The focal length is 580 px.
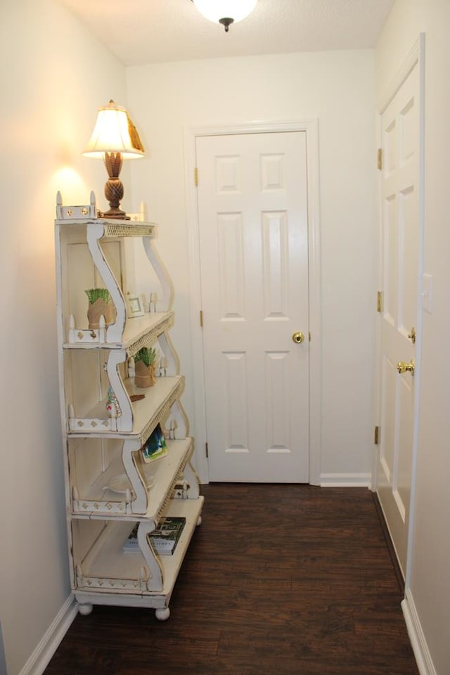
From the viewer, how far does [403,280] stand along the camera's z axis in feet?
7.98

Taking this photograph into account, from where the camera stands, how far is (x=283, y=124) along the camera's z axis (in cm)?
311

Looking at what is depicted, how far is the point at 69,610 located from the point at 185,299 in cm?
170

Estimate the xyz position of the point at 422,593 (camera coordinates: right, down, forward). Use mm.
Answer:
(684, 889, 2012)

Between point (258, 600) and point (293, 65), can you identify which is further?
point (293, 65)

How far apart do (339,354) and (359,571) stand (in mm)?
1191

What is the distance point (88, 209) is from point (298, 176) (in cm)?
152

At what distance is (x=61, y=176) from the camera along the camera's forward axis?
7.55 feet

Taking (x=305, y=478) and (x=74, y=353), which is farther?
(x=305, y=478)

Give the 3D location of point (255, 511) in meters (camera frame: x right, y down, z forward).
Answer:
(0.16, 0.93, 3.09)

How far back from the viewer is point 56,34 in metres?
2.27

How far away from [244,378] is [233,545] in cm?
96

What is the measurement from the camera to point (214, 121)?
3.15 metres

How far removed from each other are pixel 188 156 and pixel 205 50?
21.0 inches

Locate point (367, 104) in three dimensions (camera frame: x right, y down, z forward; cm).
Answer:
(75, -122, 305)

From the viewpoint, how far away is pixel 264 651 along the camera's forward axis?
2.06 meters

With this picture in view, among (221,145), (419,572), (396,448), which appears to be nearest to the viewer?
(419,572)

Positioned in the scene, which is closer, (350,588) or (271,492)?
(350,588)

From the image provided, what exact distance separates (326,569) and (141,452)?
96 cm

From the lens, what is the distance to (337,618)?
7.26 ft

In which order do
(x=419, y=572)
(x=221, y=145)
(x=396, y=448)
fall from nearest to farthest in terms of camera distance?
(x=419, y=572), (x=396, y=448), (x=221, y=145)

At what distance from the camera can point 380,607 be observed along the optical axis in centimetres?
226

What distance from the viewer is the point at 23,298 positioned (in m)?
1.97
